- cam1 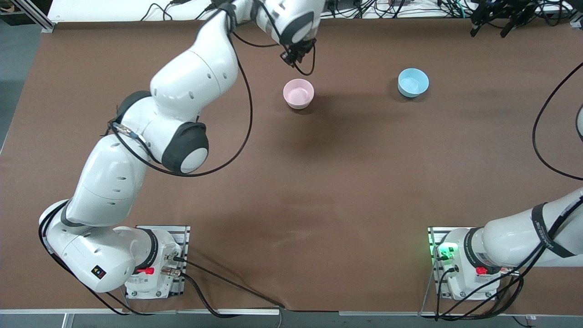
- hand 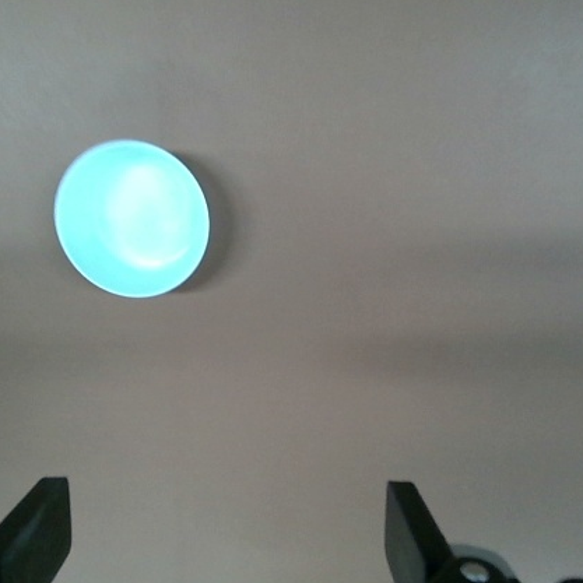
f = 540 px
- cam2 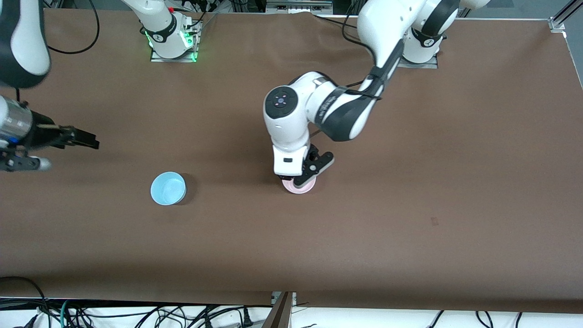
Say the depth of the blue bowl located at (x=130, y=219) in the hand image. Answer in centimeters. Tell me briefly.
44.6 cm, roughly.

